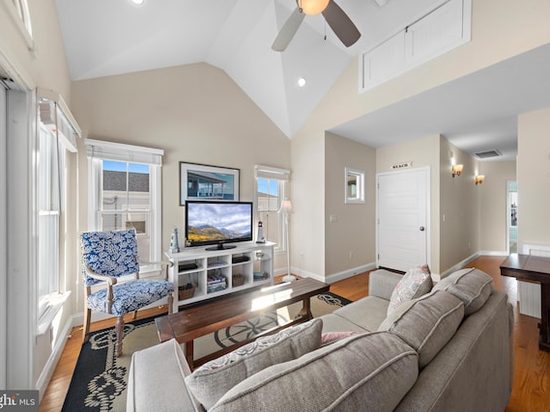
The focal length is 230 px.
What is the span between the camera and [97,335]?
7.34 ft

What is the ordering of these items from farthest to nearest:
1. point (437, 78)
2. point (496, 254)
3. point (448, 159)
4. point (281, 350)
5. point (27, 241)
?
point (496, 254) > point (448, 159) > point (437, 78) > point (27, 241) > point (281, 350)

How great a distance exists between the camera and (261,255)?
3474mm

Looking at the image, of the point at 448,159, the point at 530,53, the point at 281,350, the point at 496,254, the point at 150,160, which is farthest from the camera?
the point at 496,254

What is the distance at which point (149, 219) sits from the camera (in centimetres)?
288

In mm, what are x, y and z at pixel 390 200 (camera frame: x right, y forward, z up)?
(2223, 4237, 108)

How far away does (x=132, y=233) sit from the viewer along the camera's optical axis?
2478mm

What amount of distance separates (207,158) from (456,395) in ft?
10.6

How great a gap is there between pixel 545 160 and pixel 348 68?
268cm

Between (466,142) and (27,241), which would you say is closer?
(27,241)

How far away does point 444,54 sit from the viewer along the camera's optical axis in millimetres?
2247

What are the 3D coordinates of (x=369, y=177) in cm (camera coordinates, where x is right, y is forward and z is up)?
(187, 438, 57)

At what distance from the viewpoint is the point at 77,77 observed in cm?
241

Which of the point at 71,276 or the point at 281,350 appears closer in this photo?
the point at 281,350

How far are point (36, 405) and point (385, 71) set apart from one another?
4.10 meters

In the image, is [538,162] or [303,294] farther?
[538,162]

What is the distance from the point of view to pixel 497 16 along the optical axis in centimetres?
194

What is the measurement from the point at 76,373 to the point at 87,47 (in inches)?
112

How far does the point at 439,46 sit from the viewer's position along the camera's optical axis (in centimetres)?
227

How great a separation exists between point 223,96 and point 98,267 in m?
2.72

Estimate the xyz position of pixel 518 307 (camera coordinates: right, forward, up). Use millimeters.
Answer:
(2953, 2641, -1228)

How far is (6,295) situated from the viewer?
1298mm

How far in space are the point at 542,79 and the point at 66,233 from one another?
488 cm
